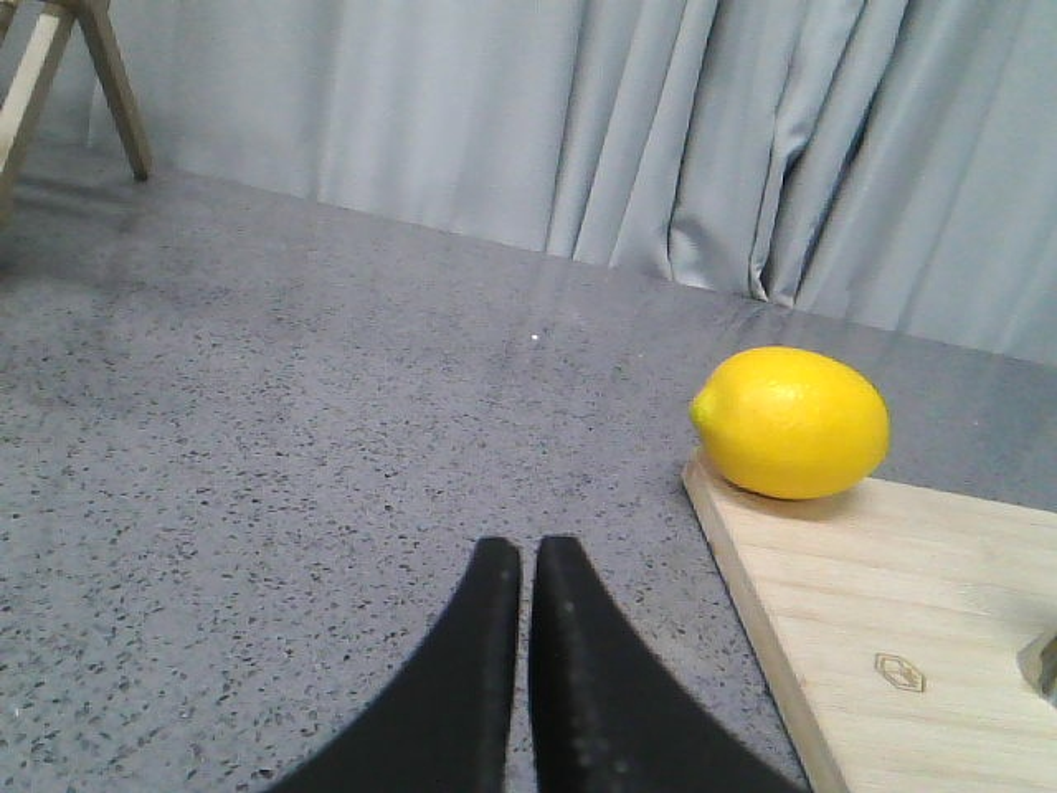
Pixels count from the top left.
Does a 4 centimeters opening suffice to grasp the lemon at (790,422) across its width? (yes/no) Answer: no
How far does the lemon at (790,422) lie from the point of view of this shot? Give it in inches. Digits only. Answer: 12.9
